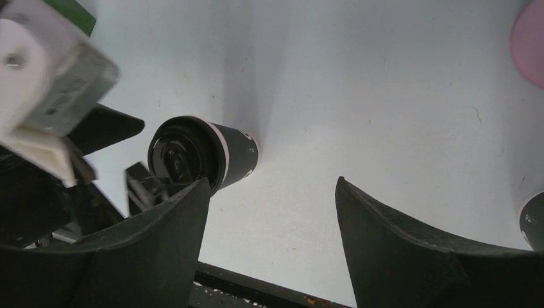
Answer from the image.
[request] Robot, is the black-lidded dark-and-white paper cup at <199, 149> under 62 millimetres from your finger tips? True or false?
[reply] False.
